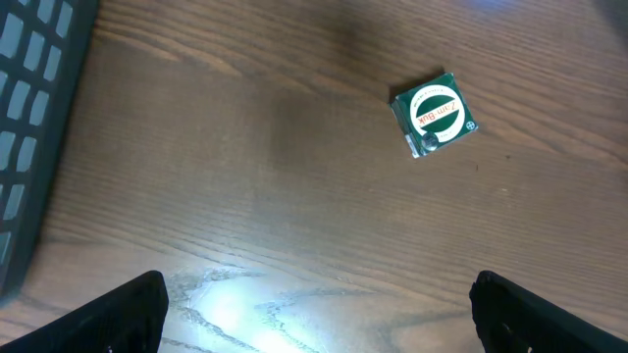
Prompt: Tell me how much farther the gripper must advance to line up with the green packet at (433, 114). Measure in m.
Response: 0.232 m

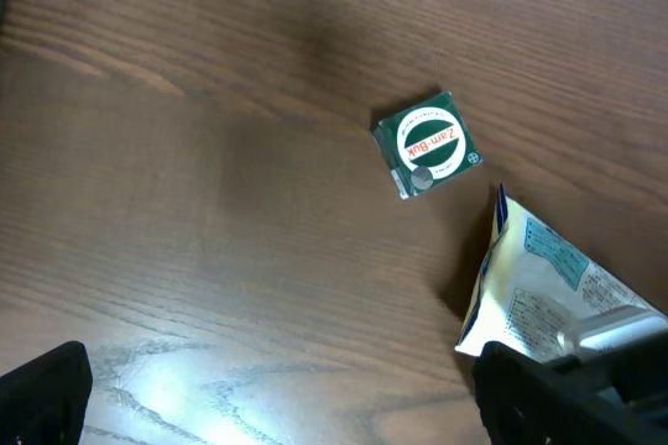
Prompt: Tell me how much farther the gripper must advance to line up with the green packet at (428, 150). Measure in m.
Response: 0.229 m

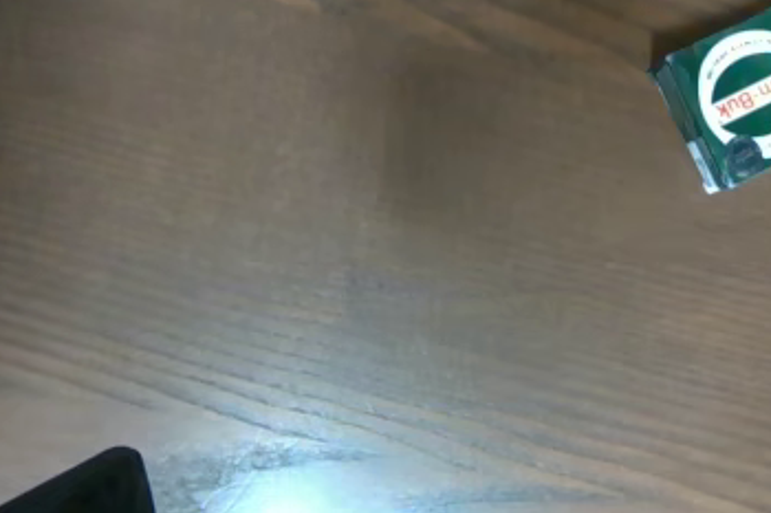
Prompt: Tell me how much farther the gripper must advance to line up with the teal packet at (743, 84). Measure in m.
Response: 0.233 m

